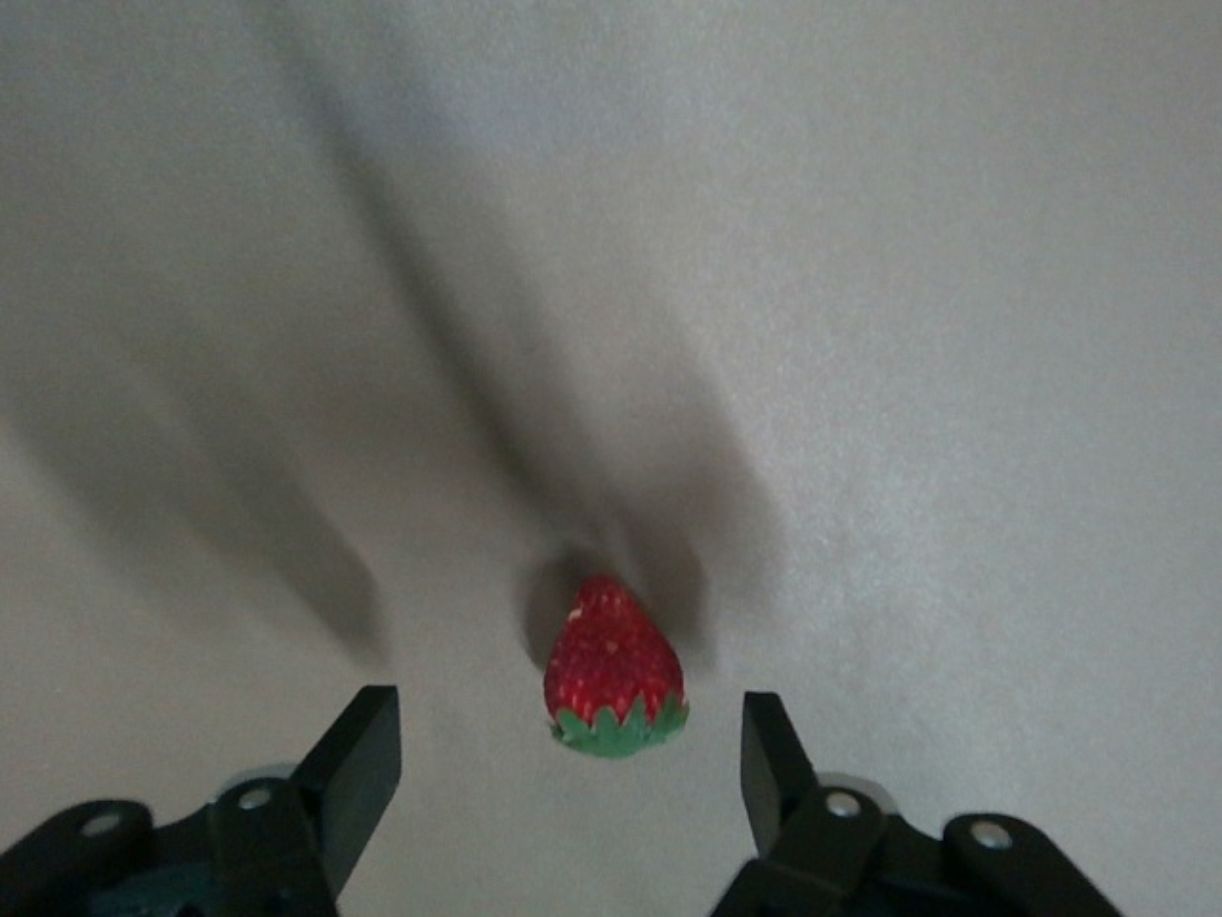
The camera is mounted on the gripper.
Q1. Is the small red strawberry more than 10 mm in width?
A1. yep

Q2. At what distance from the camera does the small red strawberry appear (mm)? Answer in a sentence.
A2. The small red strawberry appears at a camera distance of 148 mm.

